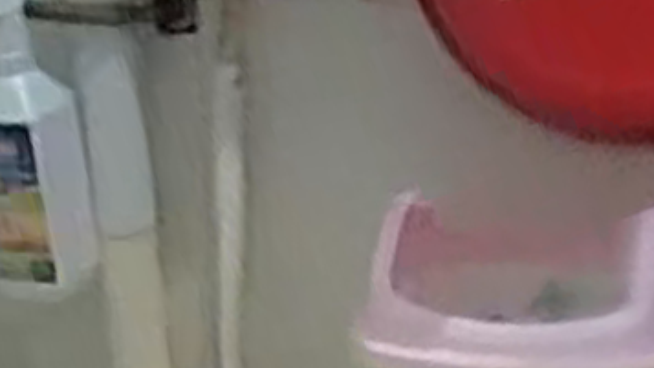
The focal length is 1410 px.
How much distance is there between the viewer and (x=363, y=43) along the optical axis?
3.709 ft

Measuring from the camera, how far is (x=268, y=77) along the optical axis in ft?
3.728

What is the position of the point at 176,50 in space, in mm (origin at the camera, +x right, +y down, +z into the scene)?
(-113, -101, 1095)

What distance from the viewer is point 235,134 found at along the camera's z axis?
45.77 inches

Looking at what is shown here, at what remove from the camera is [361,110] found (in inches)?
47.18

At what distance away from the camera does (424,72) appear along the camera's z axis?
120.0 cm

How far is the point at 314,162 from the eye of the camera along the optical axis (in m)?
1.211

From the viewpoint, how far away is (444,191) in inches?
52.16

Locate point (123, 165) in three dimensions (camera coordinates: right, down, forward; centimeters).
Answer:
(-15.8, -1.4, 112.5)

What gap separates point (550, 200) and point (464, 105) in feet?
0.720

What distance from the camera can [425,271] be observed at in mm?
1064

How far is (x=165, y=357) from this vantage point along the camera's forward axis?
120.9 centimetres

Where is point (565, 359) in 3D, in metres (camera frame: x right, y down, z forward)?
(0.157, 0.116, 0.921)

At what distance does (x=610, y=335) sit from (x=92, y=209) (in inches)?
16.22

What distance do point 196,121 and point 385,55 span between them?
16.0cm

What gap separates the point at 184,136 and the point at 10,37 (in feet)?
0.591

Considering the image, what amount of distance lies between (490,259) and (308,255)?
0.221m

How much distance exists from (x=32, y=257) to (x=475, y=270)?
329 millimetres
